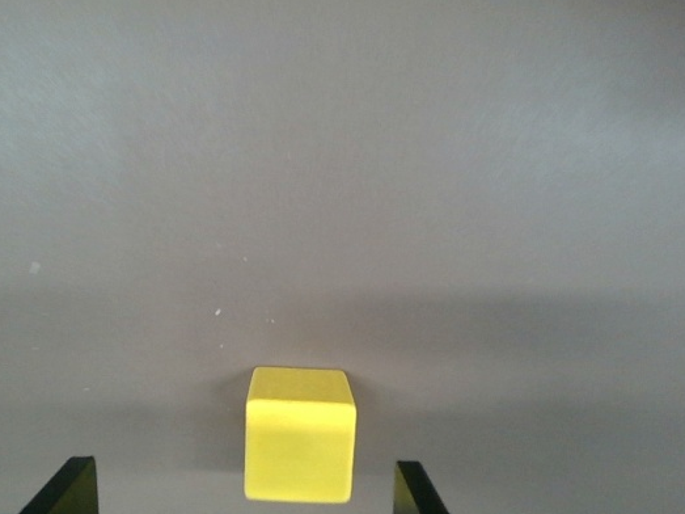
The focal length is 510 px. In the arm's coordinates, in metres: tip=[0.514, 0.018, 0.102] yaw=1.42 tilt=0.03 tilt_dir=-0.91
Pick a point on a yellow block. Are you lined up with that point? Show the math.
Yellow block: pixel (299, 408)
Spot straight below the gripper: (260, 407)
Offset right in the image ≈ 0.017 m
Offset up in the image ≈ 0.000 m
Image right, in the arm's axes = (cos(yaw), sin(yaw)) = (cos(1.42), sin(1.42)) = (0.150, 0.989)
Image up, in the arm's axes = (-sin(yaw), cos(yaw)) = (-0.989, 0.150)
Move = offset right · image right + offset up · image up = 0.017 · (0.150, 0.989) + 0.000 · (-0.989, 0.150) = (0.003, 0.017) m
New position = tip + move = (0.514, 0.018) + (0.003, 0.017) = (0.517, 0.035) m
Length of the move = √(0.003² + 0.017²) = 0.017 m
Lined up (within 0.02 m)? 0.017 < 0.02, so yes
